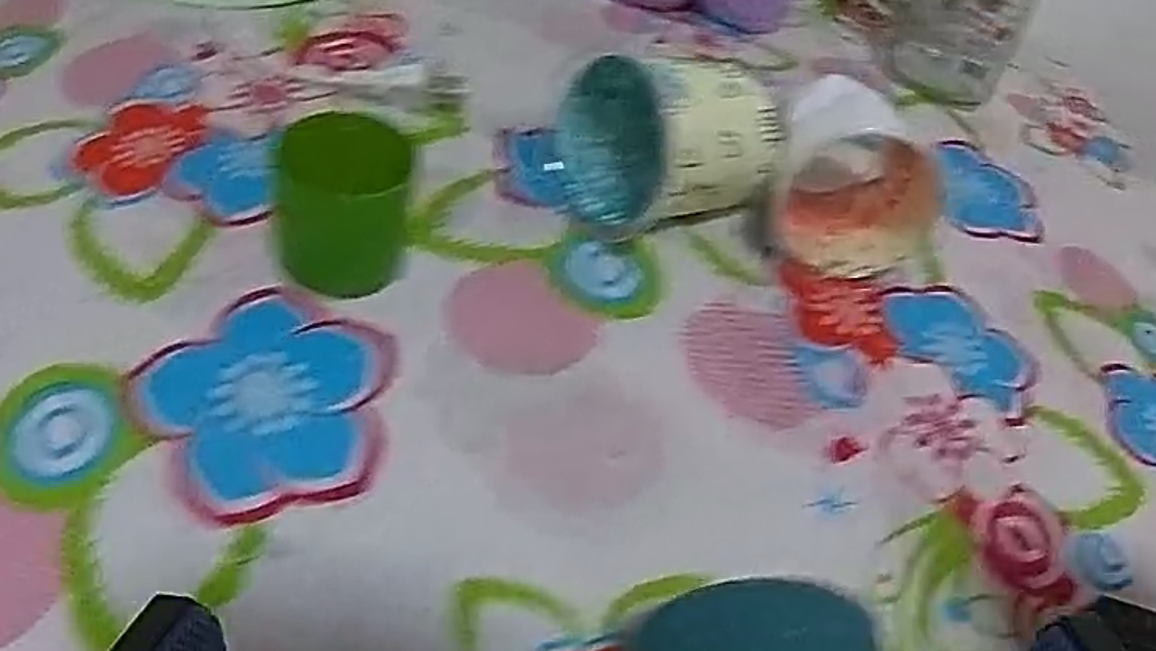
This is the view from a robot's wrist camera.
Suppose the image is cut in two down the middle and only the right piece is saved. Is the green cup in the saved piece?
no
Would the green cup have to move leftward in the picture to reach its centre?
no
